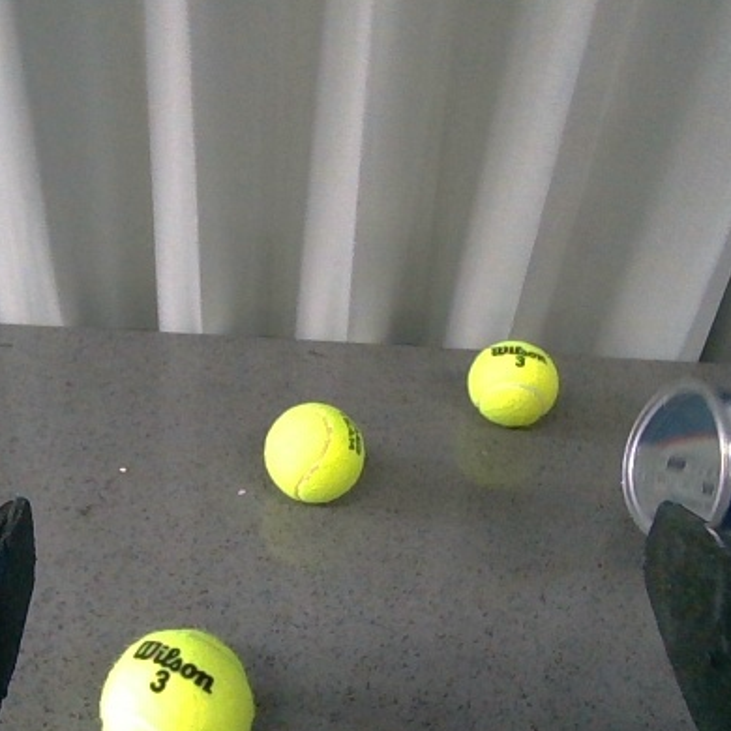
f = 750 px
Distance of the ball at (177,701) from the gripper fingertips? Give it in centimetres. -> Straight-line range from the fingertips to the ball at (177,701): 24.4 centimetres.
